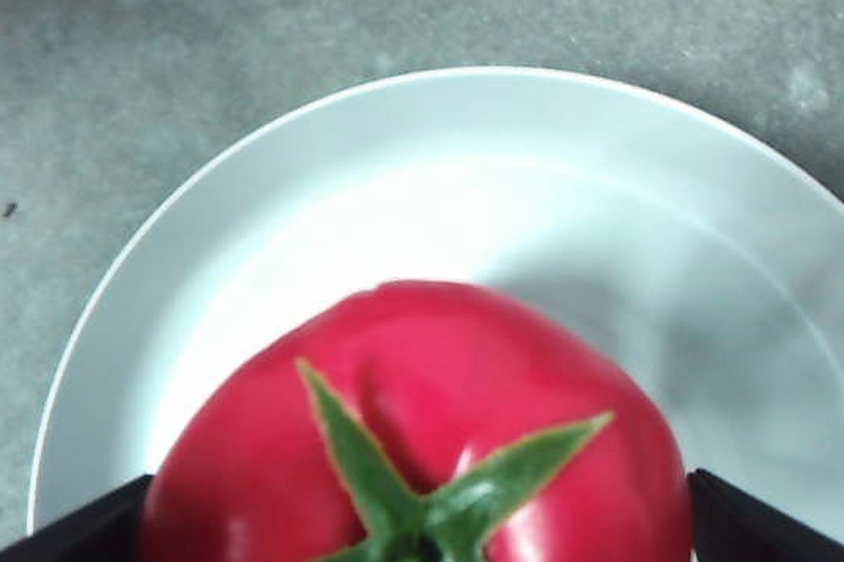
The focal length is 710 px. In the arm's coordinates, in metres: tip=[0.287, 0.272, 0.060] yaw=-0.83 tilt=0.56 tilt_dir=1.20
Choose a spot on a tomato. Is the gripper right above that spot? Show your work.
Tomato: at (427, 466)
Going straight down, the gripper lands at: (429, 494)
Offset right in the image ~ 0.010 m
Offset up in the image ~ 0.007 m
Image right, in the arm's axes = (cos(yaw), sin(yaw)) = (cos(-0.83), sin(-0.83)) = (0.675, -0.738)
Image up, in the arm's axes = (-sin(yaw), cos(yaw)) = (0.738, 0.675)
Move = offset right * image right + offset up * image up = 0.010 * (0.675, -0.738) + 0.007 * (0.738, 0.675) = (0.012, -0.003) m
New position = tip + move = (0.287, 0.272) + (0.012, -0.003) = (0.299, 0.269) m
Distance to move = sqrt(0.012**2 + (-0.003)**2) = 0.012 m
Lined up (within 0.02 m)? 0.012 < 0.02, so yes
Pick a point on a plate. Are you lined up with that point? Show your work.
Plate: at (224, 184)
Going straight down, the gripper lands at: (429, 494)
Offset right in the image ~ -0.050 m
Offset up in the image ~ 0.063 m
Image right, in the arm's axes = (cos(yaw), sin(yaw)) = (cos(-0.83), sin(-0.83)) = (0.675, -0.738)
Image up, in the arm's axes = (-sin(yaw), cos(yaw)) = (0.738, 0.675)
Move = offset right * image right + offset up * image up = -0.050 * (0.675, -0.738) + 0.063 * (0.738, 0.675) = (0.013, 0.079) m
New position = tip + move = (0.287, 0.272) + (0.013, 0.079) = (0.300, 0.351) m
Distance to move = sqrt(0.013**2 + 0.079**2) = 0.080 m
Lined up (within 0.02 m)? 0.080 >= 0.02, so no
